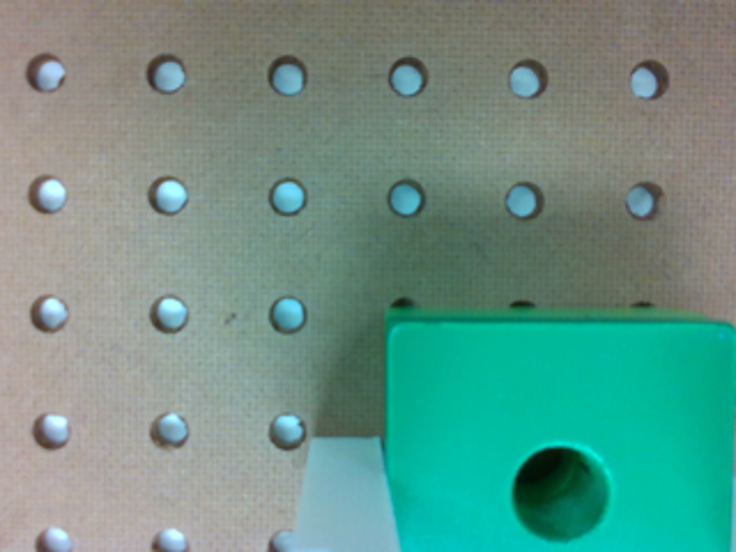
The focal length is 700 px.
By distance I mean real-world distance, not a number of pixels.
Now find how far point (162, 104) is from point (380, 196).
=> 4.8 centimetres
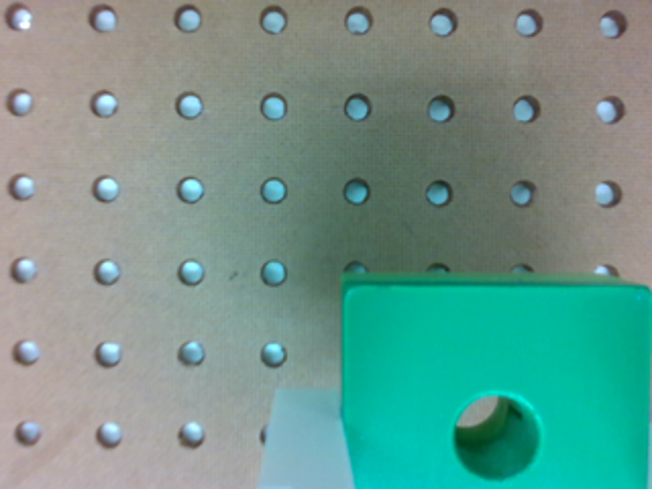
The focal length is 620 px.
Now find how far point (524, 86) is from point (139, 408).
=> 14.8 centimetres
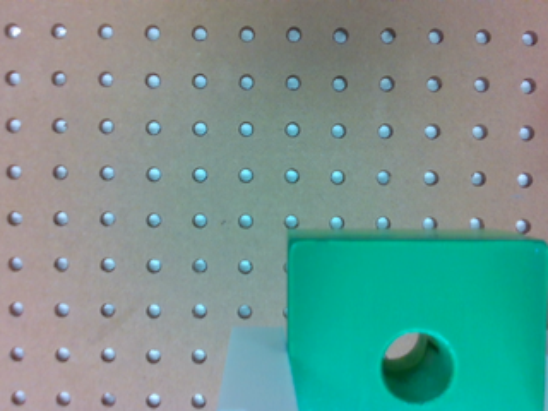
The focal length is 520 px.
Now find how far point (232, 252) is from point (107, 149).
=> 8.5 centimetres
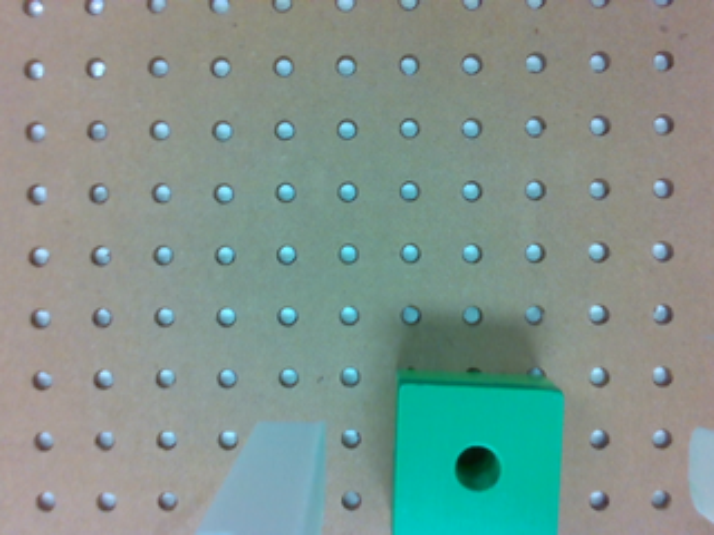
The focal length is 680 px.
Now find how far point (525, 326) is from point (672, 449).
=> 7.5 centimetres
